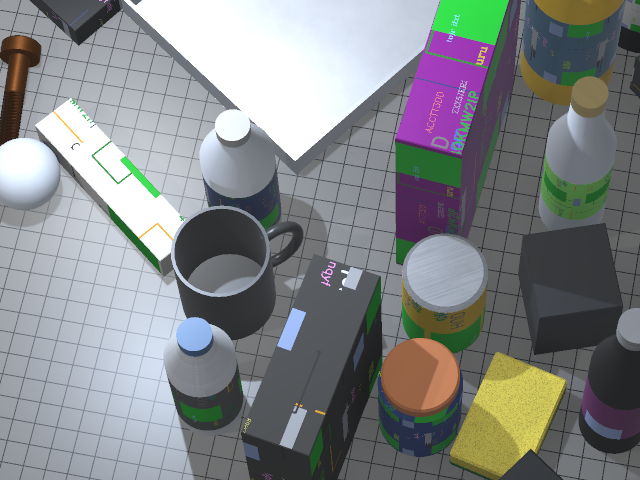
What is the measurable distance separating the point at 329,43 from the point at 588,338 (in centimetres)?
38.7

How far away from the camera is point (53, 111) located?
2.112m

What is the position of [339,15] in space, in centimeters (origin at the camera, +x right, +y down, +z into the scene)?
(1.9, -21.5, 218.1)

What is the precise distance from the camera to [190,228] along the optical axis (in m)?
2.003

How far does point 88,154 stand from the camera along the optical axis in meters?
2.092

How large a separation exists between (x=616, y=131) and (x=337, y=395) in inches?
17.75

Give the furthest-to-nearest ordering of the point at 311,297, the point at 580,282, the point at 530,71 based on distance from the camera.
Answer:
the point at 530,71, the point at 580,282, the point at 311,297

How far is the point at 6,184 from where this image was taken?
6.764ft

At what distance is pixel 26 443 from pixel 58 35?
1.349ft

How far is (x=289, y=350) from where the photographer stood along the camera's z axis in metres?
1.833

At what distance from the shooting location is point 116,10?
7.178 feet

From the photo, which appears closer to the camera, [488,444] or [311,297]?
[311,297]

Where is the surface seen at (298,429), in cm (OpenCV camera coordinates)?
(-1.7, 15.0, 180.6)

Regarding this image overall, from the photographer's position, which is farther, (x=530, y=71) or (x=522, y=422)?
(x=530, y=71)

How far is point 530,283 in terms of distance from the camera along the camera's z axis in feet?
6.513

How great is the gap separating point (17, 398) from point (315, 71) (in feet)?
1.376

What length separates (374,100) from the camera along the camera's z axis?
2.133 m

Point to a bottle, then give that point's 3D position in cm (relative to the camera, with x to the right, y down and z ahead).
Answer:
(204, 377), at (-9.6, 11.5, 190.1)
